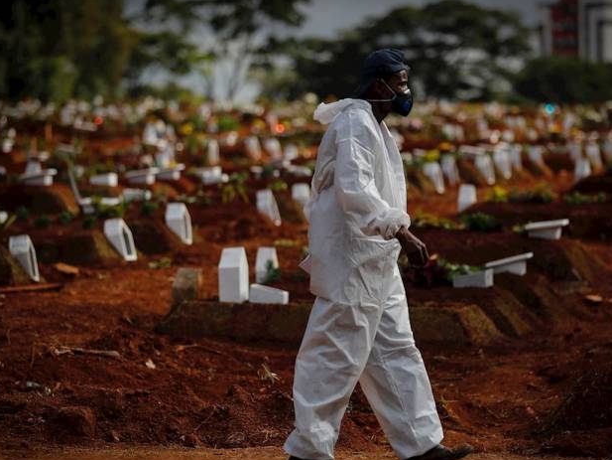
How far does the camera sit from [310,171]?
23658 mm

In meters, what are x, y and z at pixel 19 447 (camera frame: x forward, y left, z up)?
(8.01, 1.53, -1.16)

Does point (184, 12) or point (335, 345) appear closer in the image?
point (335, 345)

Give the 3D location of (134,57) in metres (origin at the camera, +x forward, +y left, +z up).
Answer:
(76.96, 8.83, 8.88)

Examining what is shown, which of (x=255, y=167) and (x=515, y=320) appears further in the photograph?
(x=255, y=167)

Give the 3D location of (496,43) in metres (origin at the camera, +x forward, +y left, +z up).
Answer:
(78.72, -10.06, 9.85)

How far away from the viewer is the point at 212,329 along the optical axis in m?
11.3

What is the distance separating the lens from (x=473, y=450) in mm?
7800

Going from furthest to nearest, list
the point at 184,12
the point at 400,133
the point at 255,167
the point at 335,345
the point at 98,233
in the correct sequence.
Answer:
the point at 184,12, the point at 400,133, the point at 255,167, the point at 98,233, the point at 335,345

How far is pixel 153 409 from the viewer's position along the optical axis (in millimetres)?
8625

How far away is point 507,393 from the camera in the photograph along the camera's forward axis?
32.1ft

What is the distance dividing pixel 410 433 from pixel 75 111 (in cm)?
3477

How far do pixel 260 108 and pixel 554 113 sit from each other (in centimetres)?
1021

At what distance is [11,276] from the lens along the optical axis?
13982mm

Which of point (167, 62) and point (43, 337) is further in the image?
point (167, 62)

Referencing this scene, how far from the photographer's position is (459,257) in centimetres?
1370

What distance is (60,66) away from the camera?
50916 millimetres

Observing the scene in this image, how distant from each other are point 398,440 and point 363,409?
84.2 inches

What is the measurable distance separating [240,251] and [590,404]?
152 inches

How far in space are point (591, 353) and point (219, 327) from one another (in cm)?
279

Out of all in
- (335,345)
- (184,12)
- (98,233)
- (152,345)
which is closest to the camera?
(335,345)

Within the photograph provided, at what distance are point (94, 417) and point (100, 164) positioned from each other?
57.6ft

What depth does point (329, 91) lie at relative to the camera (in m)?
74.9
